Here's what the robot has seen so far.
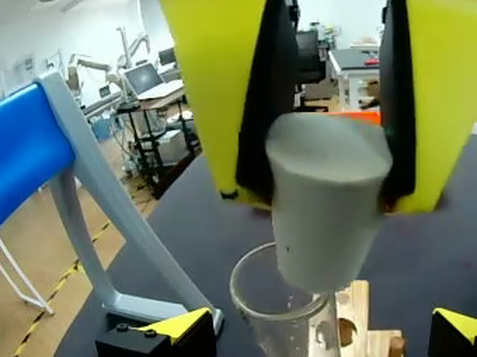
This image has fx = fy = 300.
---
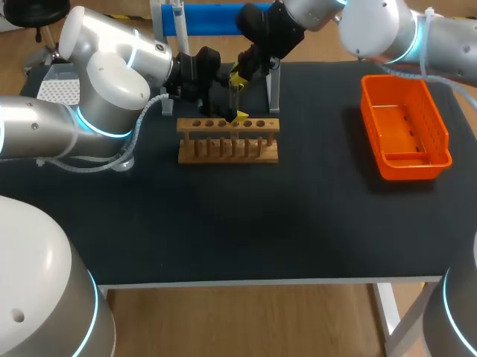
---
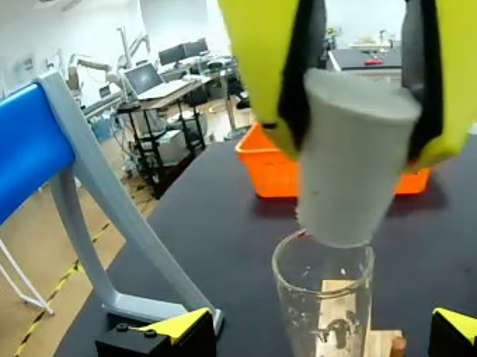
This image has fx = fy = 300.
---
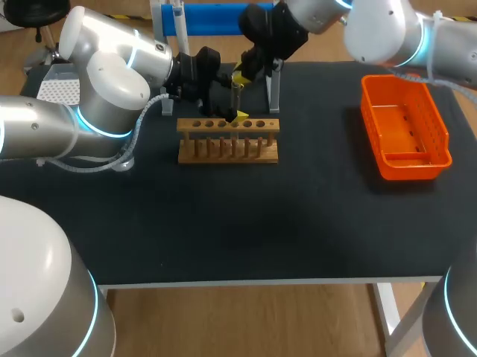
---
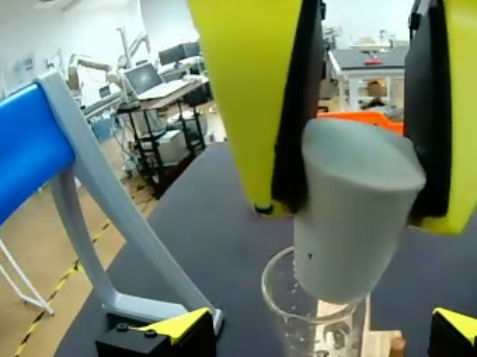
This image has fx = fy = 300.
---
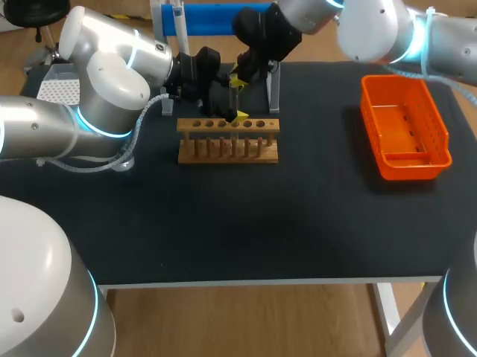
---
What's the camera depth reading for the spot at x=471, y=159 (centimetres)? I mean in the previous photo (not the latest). 5.1 centimeters.
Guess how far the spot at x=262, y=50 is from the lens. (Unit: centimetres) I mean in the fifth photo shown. 6.2 centimeters.
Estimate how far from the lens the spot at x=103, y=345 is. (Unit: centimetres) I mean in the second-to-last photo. 7.1 centimeters.
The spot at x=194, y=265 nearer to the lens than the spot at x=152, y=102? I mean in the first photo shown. Yes.
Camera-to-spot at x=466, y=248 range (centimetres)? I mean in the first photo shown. 26.9 centimeters.
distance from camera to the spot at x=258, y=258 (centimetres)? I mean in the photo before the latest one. 35.6 centimeters.
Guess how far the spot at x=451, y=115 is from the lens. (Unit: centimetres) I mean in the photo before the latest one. 5.2 centimeters.
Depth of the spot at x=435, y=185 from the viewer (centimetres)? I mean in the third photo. 39.3 centimeters.
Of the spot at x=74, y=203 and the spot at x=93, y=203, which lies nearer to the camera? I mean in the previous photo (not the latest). The spot at x=74, y=203.
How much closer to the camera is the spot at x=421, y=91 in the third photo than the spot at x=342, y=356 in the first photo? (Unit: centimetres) 8.6 centimeters.
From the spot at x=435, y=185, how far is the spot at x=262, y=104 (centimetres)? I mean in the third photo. 44.4 centimeters.
